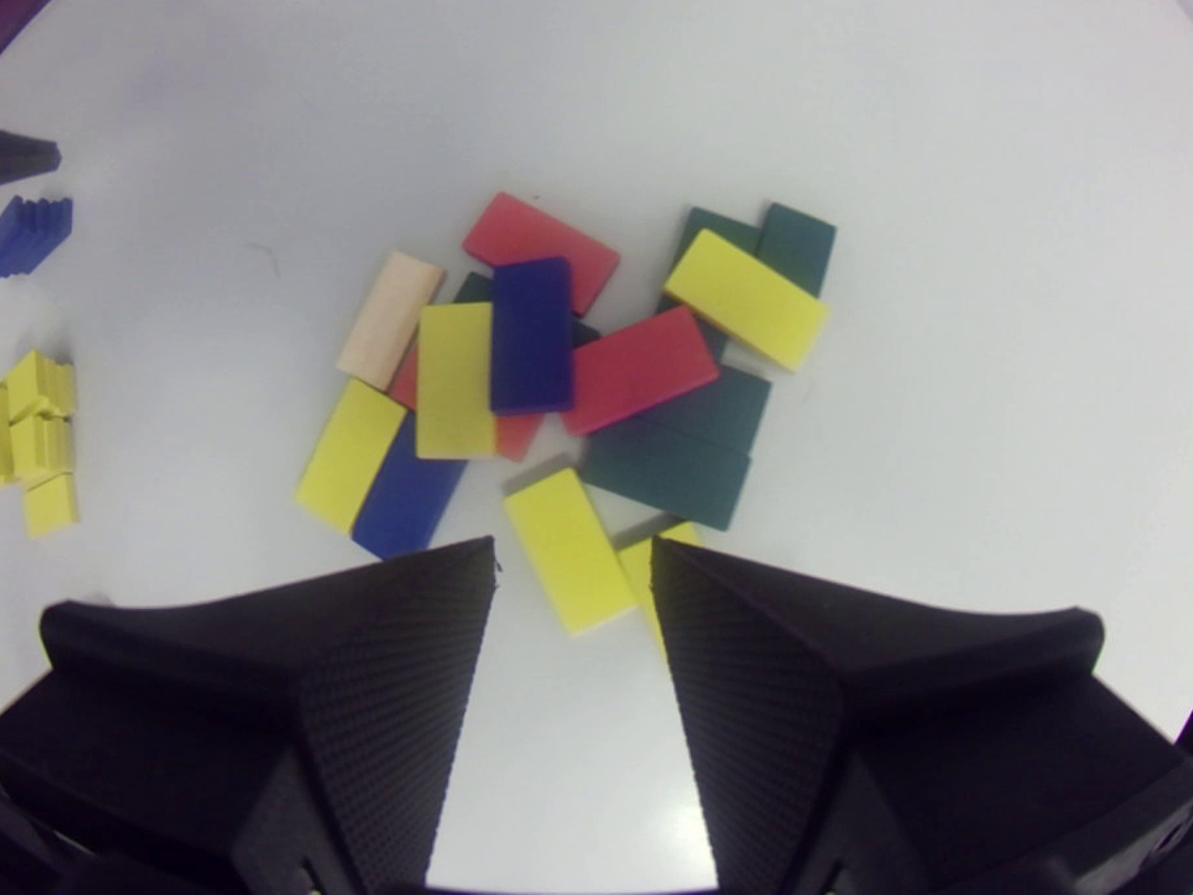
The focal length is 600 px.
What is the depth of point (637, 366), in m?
0.154
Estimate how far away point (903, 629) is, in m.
0.064
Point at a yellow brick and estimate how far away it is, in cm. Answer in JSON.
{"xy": [723, 282], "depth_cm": 15.5}
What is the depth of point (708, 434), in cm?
15.5
